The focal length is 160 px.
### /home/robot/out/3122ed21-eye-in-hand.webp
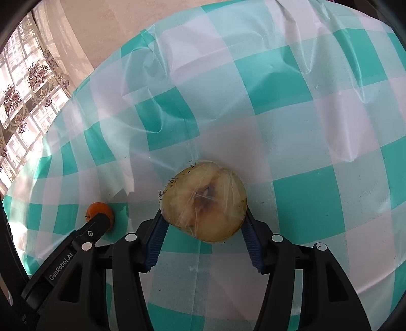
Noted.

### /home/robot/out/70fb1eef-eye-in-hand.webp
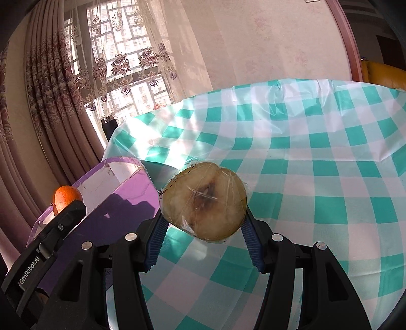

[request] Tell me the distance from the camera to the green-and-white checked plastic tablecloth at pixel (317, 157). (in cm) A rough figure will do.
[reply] 28 cm
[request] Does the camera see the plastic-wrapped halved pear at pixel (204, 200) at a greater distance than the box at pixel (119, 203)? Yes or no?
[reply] No
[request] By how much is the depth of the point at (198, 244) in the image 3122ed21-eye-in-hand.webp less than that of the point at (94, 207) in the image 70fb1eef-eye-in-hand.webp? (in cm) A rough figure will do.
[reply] 23 cm
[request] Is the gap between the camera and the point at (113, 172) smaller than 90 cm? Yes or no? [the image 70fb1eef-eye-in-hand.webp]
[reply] Yes
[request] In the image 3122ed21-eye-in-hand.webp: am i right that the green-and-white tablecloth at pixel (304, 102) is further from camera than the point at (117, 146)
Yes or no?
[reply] No
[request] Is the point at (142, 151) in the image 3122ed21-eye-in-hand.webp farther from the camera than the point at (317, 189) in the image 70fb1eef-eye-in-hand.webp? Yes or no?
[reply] No
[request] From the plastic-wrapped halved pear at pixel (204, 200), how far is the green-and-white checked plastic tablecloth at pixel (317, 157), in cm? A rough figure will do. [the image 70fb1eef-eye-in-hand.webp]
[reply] 32 cm
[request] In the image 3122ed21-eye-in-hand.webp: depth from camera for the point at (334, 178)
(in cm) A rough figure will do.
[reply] 9 cm
